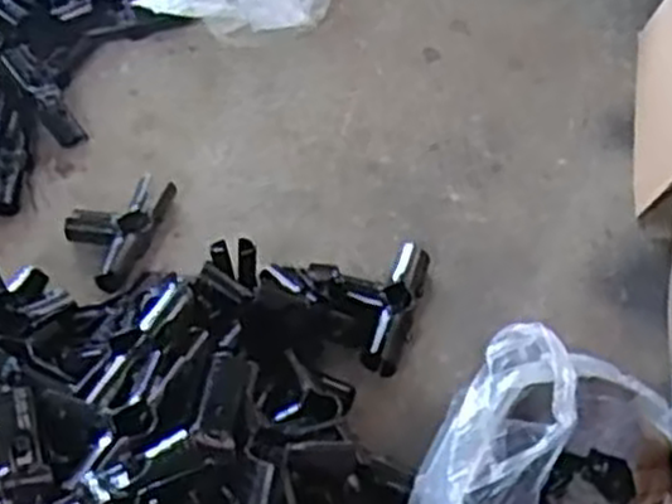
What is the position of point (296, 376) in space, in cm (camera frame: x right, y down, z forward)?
(-3.2, 10.2, 77.3)

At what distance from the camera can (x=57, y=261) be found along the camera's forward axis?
95.6cm

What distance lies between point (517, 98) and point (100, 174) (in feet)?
1.584

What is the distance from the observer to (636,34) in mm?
1183

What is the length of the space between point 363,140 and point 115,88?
0.306 metres

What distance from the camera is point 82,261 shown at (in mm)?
963

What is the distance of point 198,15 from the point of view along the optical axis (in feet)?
3.808

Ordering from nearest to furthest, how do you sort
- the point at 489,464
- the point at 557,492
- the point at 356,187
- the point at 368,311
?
the point at 489,464 → the point at 557,492 → the point at 368,311 → the point at 356,187

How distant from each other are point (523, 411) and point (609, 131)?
457 mm

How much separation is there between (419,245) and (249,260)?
0.587 ft

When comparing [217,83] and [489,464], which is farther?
[217,83]

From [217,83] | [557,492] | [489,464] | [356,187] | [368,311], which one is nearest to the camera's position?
[489,464]

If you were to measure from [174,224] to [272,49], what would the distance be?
0.972 feet

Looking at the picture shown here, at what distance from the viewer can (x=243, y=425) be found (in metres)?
0.658

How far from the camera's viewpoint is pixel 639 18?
120.0cm

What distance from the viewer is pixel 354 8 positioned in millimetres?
1219

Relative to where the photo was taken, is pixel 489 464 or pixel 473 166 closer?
pixel 489 464

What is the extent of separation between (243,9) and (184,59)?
0.099 metres

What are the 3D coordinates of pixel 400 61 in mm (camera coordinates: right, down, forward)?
(78, -232, 1147)

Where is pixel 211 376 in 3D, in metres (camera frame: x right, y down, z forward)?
(-0.088, 0.087, 0.665)

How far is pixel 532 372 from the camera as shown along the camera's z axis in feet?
2.355

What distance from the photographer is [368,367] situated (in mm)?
847

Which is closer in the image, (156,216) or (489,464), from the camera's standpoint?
(489,464)
